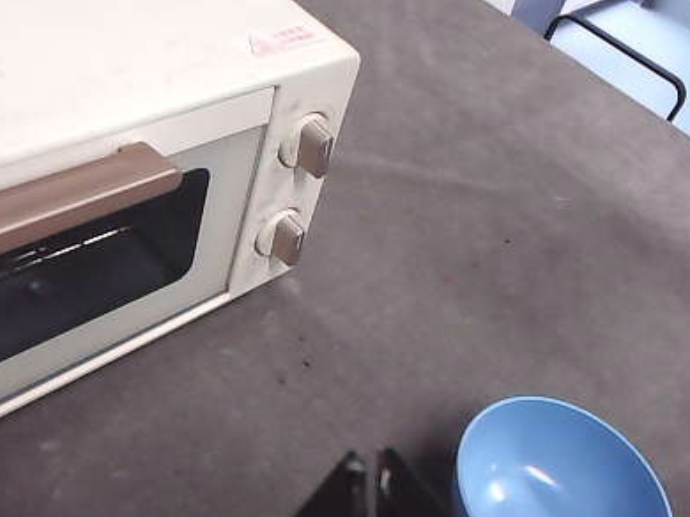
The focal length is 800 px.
gripper moves left: farther from the steamer seen at <23, 156>?
no
Should the robot shift its gripper right or left to close the space between the gripper and the bowl seen at <567, 503>?
right
For moving the steamer seen at <23, 156> to the bowl seen at <567, 503>, state the direction in the image: up or down.
down
hey, quick one: if someone slid the steamer seen at <23, 156> over to the bowl seen at <567, 503>, would it be getting closer to the camera or farther from it?
farther
